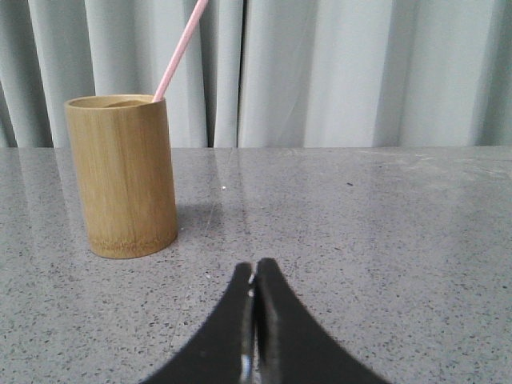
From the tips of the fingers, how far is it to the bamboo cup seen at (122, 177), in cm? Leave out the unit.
22.6

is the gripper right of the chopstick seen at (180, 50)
Yes.

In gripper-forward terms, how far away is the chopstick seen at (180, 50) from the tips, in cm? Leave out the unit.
24.7

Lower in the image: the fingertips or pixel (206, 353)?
Pixel (206, 353).

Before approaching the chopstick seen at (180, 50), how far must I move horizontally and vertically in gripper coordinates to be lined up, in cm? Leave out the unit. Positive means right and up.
[-6.5, 5.9]

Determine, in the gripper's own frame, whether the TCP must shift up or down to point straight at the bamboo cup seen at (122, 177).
down

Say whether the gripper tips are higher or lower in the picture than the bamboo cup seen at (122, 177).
Lower.

